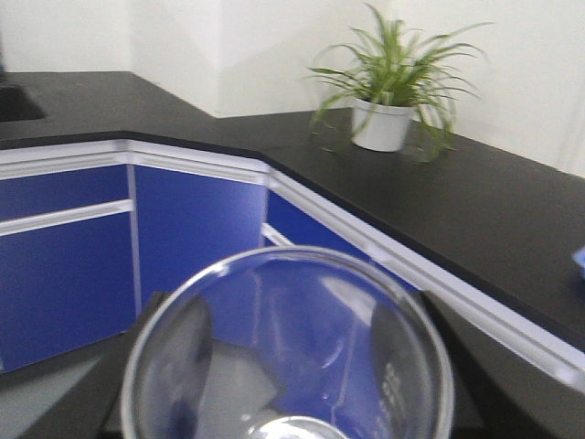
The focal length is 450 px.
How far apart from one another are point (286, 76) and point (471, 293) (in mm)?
956

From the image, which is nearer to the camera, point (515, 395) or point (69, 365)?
point (515, 395)

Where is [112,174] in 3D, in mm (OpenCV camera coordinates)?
(-476, -81, 1206)

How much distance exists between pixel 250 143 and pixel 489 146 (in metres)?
0.75

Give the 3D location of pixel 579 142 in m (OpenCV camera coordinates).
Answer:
(0.779, -0.170, 1.238)

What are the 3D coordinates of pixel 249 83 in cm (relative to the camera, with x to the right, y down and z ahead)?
(-12.8, -37.0, 138.2)

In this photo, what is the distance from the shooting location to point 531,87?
4.299 ft

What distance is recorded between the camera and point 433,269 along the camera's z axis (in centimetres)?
79.3

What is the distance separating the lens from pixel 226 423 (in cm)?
10.5

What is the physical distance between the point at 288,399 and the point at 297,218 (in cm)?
98.7

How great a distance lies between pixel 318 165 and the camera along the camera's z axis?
1108 mm

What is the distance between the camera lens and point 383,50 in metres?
1.23

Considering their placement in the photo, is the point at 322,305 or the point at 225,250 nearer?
the point at 322,305

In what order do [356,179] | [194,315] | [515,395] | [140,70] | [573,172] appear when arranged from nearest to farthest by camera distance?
[515,395]
[194,315]
[356,179]
[573,172]
[140,70]

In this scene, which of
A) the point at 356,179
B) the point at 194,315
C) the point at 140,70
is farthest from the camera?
the point at 140,70

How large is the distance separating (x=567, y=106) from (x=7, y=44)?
5.836 ft

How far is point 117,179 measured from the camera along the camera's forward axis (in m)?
1.22

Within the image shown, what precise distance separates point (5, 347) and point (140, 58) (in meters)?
1.09

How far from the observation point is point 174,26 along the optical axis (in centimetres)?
146.2

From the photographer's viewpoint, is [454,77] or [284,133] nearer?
[284,133]

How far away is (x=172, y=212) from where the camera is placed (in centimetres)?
126.2

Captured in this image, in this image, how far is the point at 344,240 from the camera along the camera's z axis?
980 mm

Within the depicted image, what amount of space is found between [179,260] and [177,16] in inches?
29.92
